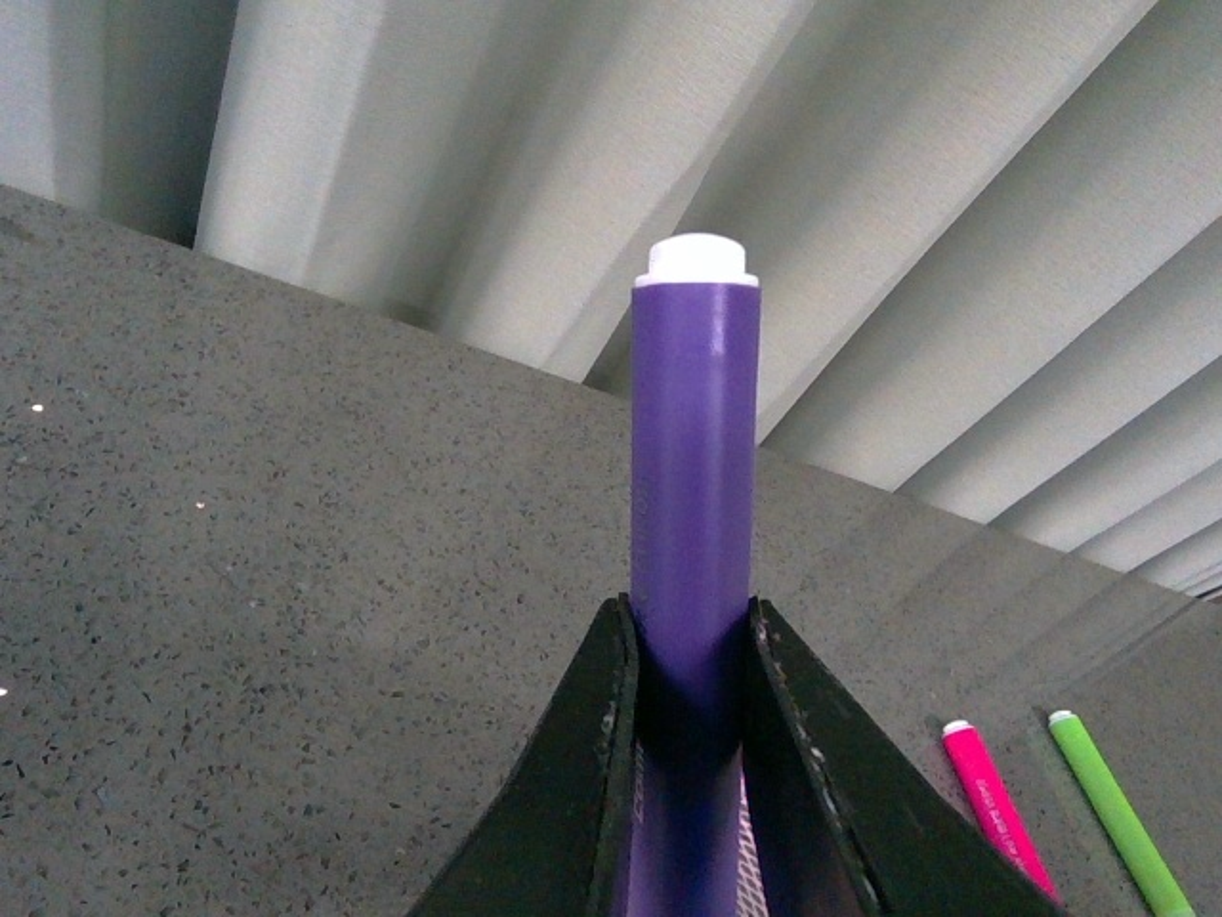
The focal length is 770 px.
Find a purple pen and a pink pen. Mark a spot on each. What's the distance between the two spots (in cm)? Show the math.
Purple pen: at (697, 295), depth ≈ 8.5 cm
Pink pen: at (995, 810), depth ≈ 34.2 cm
Difference across the image ≈ 23.9 cm
Depth difference = 34.2 - 8.5 = 25.7 cm
Straight-line distance = √(difference across the image² + depth difference²) = √(23.9² + 25.7²) = 35.1 cm
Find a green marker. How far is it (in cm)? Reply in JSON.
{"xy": [1093, 772], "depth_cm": 40.4}
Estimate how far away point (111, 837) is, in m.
0.179
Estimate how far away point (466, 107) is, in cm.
33.6
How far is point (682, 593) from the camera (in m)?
0.088
